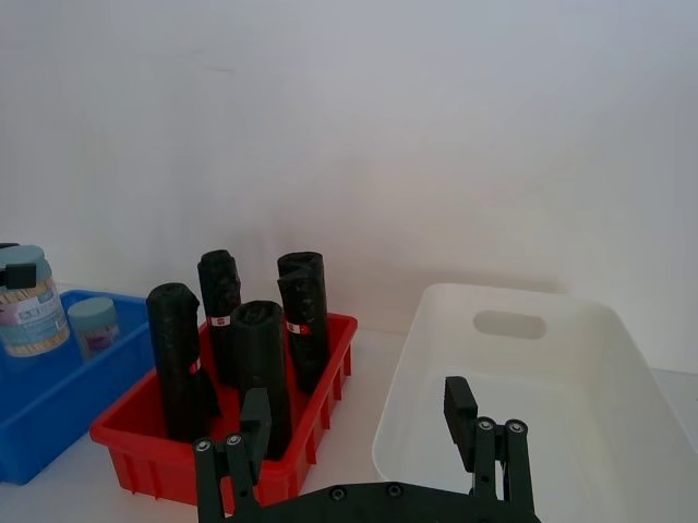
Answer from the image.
Operator: Please determine how far apart pixel (140,308) and pixel (185,500) are. Give it in m. Round it.
Robot: Roughly 0.28 m.
Operator: Estimate the camera's range to pixel (468,438). Give it in m. Round it.
Robot: Roughly 0.14 m.
Operator: Say how far pixel (605,147) is from pixel (135,205). Give it in m. Round it.
Robot: Roughly 0.64 m.
